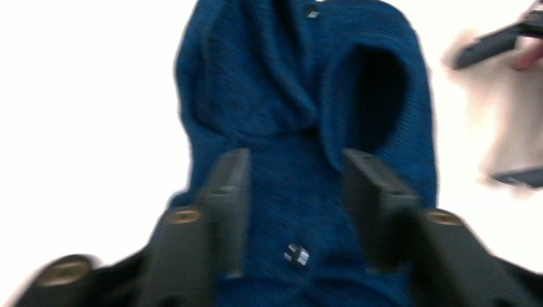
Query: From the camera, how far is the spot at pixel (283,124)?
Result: 18.3 cm.
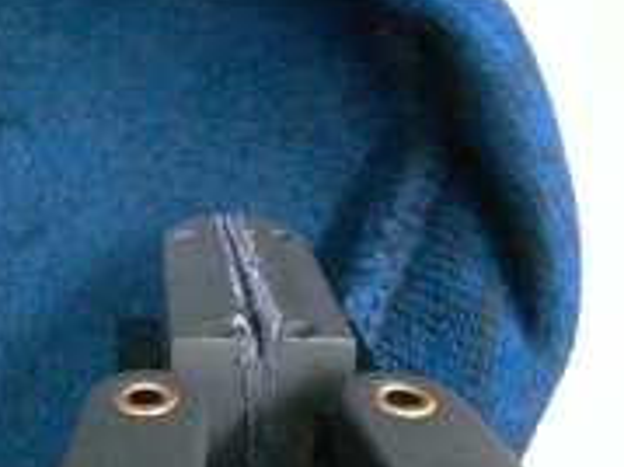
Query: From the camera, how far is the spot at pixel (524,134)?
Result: 10.0 cm.
